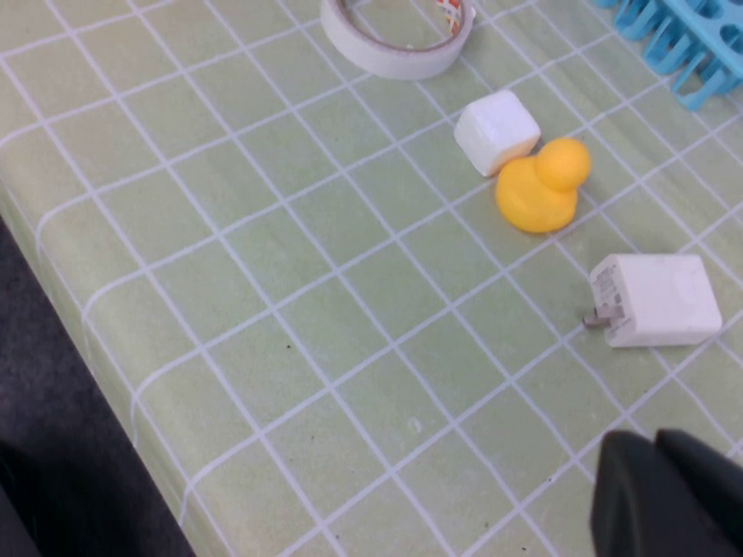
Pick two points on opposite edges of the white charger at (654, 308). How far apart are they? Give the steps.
Real span ≈ 5.0 cm
Edge pixels: (654, 254), (654, 346)
Span in pixels = 346 - 254 = 92 px
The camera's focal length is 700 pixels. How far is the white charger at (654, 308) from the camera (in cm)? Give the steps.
Depth = focal length * real span / span in pixels = 700 * 5.0 / 92 = 38.0 cm
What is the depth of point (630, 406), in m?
0.377
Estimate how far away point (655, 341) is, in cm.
38.1
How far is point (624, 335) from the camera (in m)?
0.374
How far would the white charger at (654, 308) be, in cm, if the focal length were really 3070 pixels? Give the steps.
Depth = focal length * real span / span in pixels = 3070 * 5.0 / 92 = 166.8 cm
